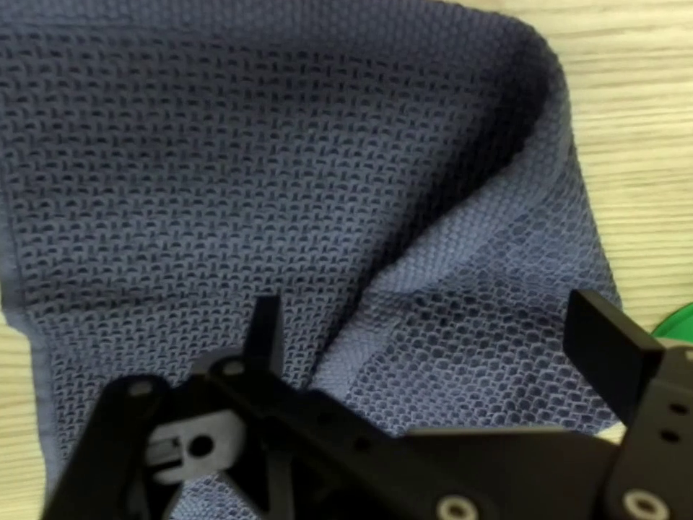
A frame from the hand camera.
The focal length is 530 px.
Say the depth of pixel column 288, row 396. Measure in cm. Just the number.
10
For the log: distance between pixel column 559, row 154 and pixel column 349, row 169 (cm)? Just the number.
6
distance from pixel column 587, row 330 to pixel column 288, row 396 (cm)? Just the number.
9
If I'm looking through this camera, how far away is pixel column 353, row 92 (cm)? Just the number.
16
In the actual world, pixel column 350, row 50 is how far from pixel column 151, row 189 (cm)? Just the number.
8
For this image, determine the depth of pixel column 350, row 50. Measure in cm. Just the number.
15
